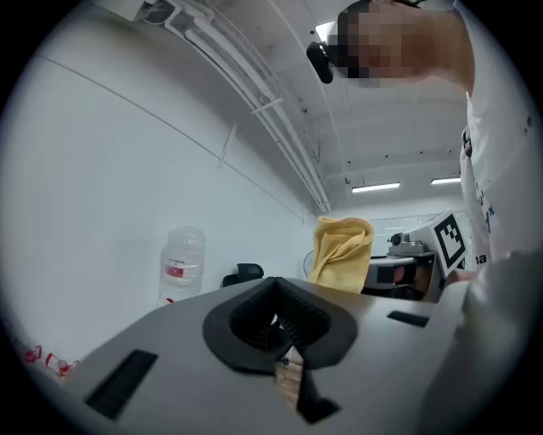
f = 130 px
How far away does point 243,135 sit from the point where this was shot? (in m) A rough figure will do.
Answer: 1.5
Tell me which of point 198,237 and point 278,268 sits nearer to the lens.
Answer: point 198,237
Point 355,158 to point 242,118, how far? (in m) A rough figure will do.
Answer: 2.9
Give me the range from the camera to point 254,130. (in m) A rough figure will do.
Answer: 1.7
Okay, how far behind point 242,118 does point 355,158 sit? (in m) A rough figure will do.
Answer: 1.4
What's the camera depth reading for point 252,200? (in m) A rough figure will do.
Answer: 1.6
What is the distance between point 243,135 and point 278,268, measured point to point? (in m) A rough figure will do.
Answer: 2.0
